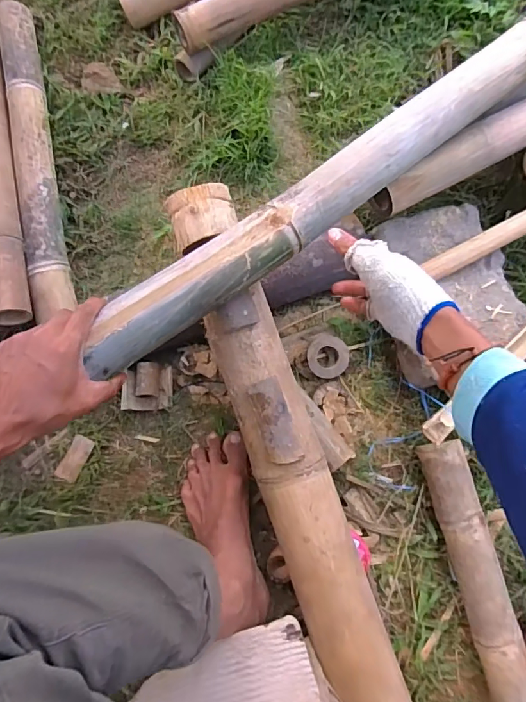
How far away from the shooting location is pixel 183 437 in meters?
0.69

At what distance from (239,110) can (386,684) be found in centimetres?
82.8

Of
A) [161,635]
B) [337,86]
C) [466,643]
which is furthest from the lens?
[337,86]

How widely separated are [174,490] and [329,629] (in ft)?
0.87

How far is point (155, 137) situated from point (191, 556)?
0.69 metres

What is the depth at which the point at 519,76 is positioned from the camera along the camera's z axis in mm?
560

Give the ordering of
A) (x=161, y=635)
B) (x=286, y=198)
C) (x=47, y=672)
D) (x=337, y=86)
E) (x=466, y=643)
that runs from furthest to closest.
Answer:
(x=337, y=86) → (x=466, y=643) → (x=286, y=198) → (x=161, y=635) → (x=47, y=672)

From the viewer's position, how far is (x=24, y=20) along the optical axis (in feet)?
2.50

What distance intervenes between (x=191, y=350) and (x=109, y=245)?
237mm

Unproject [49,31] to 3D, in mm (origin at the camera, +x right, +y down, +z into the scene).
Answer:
(-408, -609, 815)

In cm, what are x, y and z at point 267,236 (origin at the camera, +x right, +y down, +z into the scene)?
(0.5, -12.9, 50.3)

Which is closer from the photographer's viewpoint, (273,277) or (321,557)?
(321,557)

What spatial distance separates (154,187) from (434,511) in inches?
26.52

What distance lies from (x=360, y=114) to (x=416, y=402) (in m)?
0.51

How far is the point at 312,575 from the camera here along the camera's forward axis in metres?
0.55

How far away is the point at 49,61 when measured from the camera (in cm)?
80.1

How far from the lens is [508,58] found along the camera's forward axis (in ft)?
1.80

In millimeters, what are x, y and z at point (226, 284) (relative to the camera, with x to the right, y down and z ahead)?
(-41, -74, 502)

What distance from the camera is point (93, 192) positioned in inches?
30.45

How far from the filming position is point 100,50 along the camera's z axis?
823 mm

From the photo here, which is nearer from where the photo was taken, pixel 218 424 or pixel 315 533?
pixel 315 533

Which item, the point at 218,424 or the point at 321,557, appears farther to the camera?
the point at 218,424

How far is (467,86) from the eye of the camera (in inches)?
21.14
